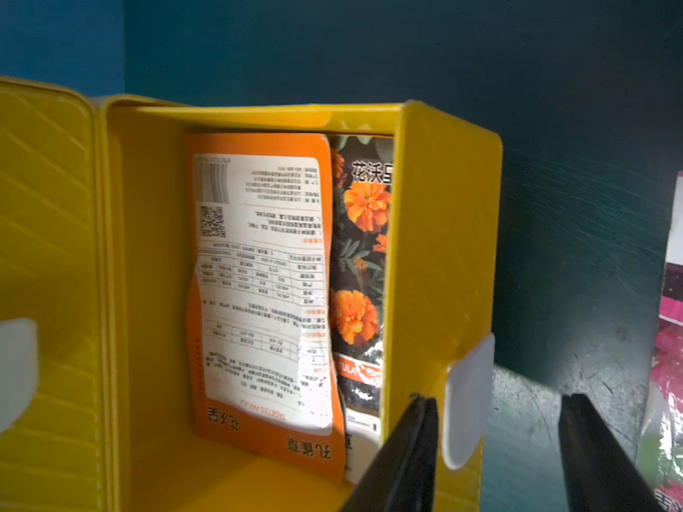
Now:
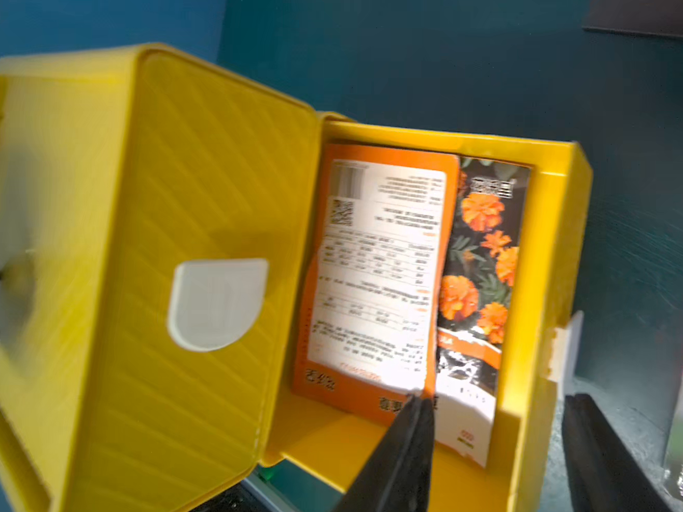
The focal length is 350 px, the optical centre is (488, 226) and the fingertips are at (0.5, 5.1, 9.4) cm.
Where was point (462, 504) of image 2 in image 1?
out of view
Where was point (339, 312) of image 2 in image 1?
[231, 341]
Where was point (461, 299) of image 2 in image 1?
[360, 318]
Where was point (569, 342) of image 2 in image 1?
[472, 379]
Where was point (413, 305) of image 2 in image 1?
[306, 330]
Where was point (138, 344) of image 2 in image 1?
out of view
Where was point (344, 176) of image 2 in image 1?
[206, 175]
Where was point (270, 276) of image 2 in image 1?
[46, 337]
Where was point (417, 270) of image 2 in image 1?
[303, 287]
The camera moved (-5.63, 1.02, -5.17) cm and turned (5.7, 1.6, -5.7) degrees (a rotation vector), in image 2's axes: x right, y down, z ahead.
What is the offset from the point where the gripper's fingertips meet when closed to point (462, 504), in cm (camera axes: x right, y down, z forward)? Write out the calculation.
Match in image 1: out of view, so can't triangulate
Depth ≈ 18.4 cm
Right of the camera ≈ -1.4 cm
Down from the camera ≈ 13.7 cm
Offset = (right, down, depth) - fingertips = (-1.4, 13.7, 18.4) - (0.5, 5.1, 9.4) = (-1.9, 8.6, 9.0) cm
Is that point where the fingertips would close? no
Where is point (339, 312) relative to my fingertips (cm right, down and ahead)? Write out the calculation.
Match in image 1: (231, 341)
Lens distortion: small
With the camera's turn undone = (231, 341) rotated by (-5.7, -1.6, 5.7) degrees = (193, 355)
Parallax in x = 193 - 339 = -146 px
Pixels from centre = 193 - 488 = -295 px
Depth = (focal length × move right - pixels from centre × move ahead) / parallax = (350 × (-5.63) - (-295) × (-5.17)) / (-146) = (-1970.5 - 1525.15) / (-146) = -3495.65 / (-146) = 23.9 cm
Right of the camera ≈ -10.3 cm
Down from the camera ≈ 5.5 cm
Offset = (right, down, depth) - fingertips = (-10.3, 5.5, 23.9) - (0.5, 5.1, 9.4) = (-10.8, 0.4, 14.5) cm
Is that point where the fingertips would close? no
